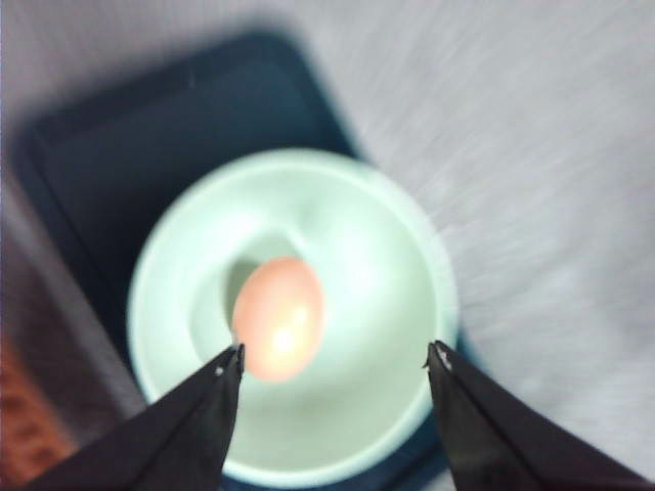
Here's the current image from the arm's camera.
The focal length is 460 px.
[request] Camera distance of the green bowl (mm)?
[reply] 220 mm.
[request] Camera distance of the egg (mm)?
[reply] 227 mm.
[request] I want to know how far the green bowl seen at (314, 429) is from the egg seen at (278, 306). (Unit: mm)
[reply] 60 mm.
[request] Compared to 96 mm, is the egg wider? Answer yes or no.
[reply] No.
